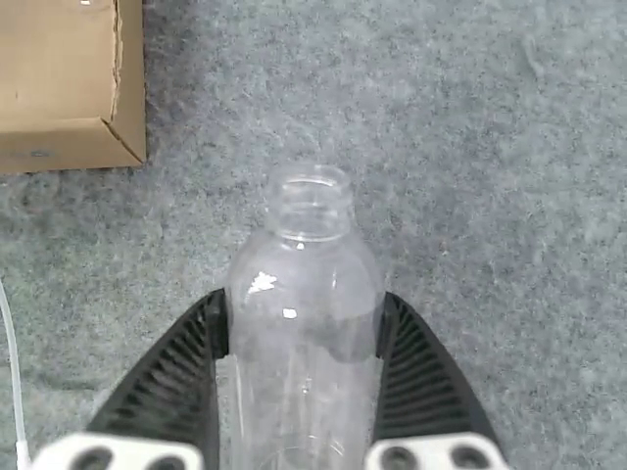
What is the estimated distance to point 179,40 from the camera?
0.237m

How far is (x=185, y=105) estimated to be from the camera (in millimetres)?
233

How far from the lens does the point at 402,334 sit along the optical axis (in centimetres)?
11.5

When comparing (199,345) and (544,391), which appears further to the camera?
(544,391)

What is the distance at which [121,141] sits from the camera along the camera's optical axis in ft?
0.630

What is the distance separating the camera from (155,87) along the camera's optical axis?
0.765ft

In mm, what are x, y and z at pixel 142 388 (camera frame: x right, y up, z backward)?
(-34, -32, -91)

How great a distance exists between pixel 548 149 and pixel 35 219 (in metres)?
0.267

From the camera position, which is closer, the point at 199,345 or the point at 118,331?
the point at 199,345

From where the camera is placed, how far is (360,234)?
0.227m

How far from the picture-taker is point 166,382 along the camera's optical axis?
0.094 m

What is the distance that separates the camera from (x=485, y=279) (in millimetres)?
227

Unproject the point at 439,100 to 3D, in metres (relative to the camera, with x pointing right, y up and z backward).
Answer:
(0.070, 0.071, -0.240)

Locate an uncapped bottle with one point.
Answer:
(306, 284)

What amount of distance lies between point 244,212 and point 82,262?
0.270 ft

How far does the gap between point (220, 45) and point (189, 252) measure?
0.111 meters

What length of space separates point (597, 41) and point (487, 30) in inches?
2.52
